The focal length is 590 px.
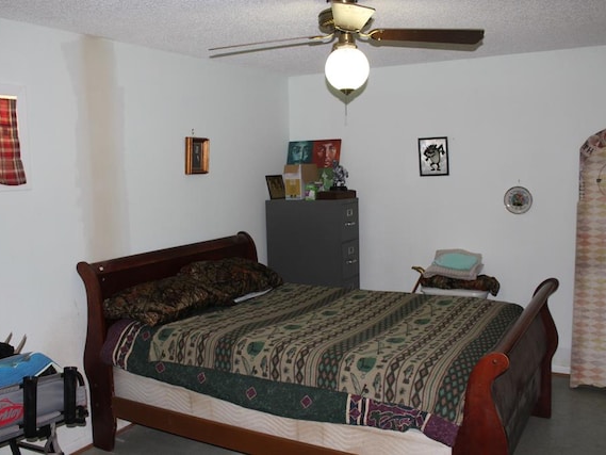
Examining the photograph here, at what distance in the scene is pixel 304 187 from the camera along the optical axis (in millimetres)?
5035

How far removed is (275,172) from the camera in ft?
17.2

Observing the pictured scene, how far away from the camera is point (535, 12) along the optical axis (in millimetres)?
3176

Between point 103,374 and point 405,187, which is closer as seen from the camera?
point 103,374

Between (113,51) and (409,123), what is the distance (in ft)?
7.96

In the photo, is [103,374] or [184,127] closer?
[103,374]

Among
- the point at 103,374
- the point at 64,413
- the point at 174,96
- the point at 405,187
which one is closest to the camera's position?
the point at 64,413

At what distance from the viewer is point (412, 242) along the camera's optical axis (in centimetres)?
502

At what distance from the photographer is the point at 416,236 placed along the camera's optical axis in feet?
16.4

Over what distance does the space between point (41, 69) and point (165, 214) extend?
1.23m

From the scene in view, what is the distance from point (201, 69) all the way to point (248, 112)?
2.11 ft

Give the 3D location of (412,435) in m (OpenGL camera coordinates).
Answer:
(0.48, -0.90, -2.58)

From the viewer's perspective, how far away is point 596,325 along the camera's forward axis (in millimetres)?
4189

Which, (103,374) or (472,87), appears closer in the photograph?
(103,374)

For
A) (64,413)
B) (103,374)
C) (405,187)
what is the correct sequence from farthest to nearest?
(405,187), (103,374), (64,413)

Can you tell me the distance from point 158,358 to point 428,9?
7.64 feet

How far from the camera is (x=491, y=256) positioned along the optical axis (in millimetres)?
4724

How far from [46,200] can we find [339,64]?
1790 millimetres

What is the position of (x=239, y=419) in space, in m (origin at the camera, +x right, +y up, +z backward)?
(-0.33, -0.98, -3.02)

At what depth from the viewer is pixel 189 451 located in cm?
348

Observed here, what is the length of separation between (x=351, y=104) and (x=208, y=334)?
2.72 meters

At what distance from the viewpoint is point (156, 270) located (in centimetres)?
385

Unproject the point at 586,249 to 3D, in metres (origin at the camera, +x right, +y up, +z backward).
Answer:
(2.00, -0.16, -4.20)
